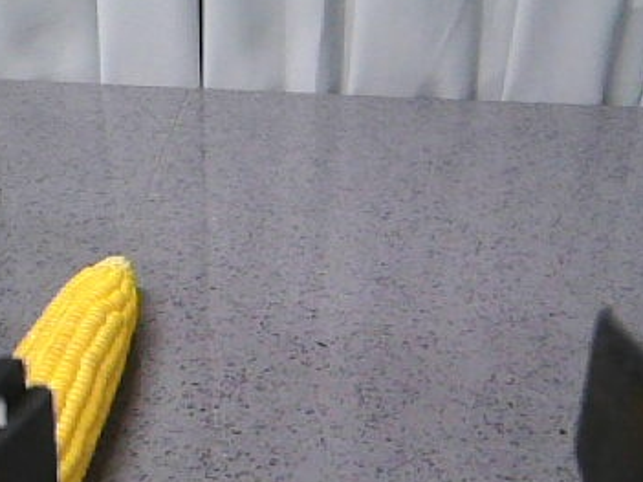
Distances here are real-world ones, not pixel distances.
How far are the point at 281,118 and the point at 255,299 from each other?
0.26 m

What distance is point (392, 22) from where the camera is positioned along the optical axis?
0.76m

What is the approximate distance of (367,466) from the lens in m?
0.41

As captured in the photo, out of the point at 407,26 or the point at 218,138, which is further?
the point at 407,26

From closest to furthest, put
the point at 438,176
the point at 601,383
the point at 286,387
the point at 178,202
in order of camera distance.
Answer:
the point at 601,383, the point at 286,387, the point at 178,202, the point at 438,176

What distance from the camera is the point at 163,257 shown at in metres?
0.55

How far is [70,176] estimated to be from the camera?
63.8 cm

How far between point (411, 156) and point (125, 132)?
226 mm

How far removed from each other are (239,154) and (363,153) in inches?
3.80

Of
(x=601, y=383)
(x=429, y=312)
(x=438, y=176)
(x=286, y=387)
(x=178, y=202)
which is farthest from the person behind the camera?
(x=438, y=176)

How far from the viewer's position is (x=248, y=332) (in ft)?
1.62

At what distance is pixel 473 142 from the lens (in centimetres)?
72.5

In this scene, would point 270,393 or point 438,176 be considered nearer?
point 270,393

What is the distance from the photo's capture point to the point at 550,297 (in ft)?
1.76

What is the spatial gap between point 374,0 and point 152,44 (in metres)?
0.20

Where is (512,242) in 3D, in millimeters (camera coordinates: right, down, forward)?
(123, 1, 589)

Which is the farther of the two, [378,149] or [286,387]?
[378,149]

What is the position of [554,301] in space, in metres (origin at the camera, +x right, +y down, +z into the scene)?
(0.135, 0.035, 0.536)

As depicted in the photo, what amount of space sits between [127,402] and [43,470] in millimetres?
337

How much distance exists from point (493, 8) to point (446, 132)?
0.12m

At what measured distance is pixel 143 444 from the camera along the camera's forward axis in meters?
0.42

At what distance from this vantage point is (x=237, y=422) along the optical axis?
43.4 centimetres

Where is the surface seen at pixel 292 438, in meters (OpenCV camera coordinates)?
(-0.014, 0.091, 0.426)
